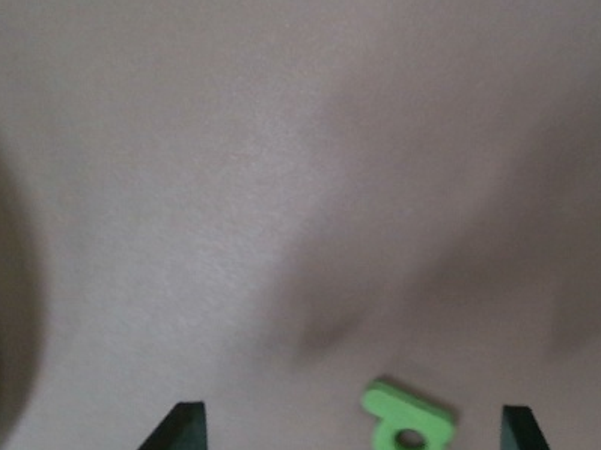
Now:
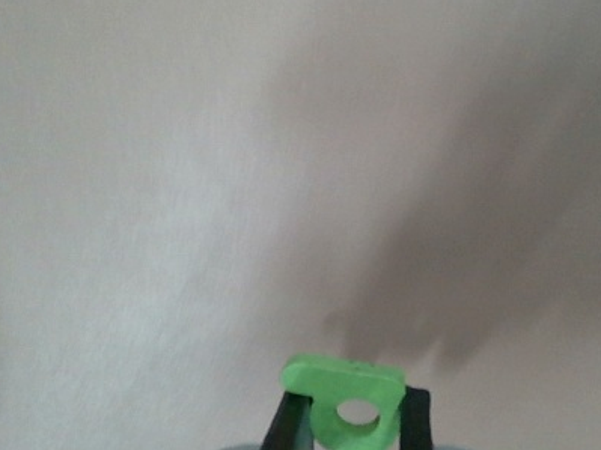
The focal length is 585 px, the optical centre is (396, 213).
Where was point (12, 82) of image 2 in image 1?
[124, 17]
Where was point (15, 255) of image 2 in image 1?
[107, 182]
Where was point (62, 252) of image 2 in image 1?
[151, 183]
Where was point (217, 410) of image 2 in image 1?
[279, 353]
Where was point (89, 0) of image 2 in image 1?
out of view
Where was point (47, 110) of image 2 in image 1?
[153, 47]
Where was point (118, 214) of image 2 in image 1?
[207, 152]
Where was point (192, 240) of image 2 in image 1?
[273, 184]
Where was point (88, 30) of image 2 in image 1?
out of view
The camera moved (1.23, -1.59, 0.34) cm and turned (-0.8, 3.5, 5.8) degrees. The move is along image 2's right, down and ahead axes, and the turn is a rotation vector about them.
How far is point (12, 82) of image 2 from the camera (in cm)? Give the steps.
In image 1: (124, 17)
Lens distortion: small
Corrected for the turn = (124, 17) rotated by (0.8, -3.5, -5.8) degrees = (58, 33)
Parallax in y = 33 − 82 = -49 px
Pixels from centre = 33 − 213 = -180 px
Depth = (focal length × move down − pixels from centre × move ahead) ÷ parallax = (585 × (-1.59) − (-180) × 0.34) ÷ (-49) = (-930.15 − (-61.2)) ÷ (-49) = -868.95 ÷ (-49) = 17.7 cm
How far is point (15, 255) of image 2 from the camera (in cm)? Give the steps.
In image 1: (107, 182)
Lens distortion: small
Corrected for the turn = (107, 182) rotated by (0.8, -3.5, -5.8) degrees = (59, 205)
Parallax in y = 205 − 255 = -50 px
Pixels from centre = 205 − 213 = -8 px
Depth = (focal length × move down − pixels from centre × move ahead) ÷ parallax = (585 × (-1.59) − (-8) × 0.34) ÷ (-50) = (-930.15 − (-2.72)) ÷ (-50) = -927.43 ÷ (-50) = 18.5 cm
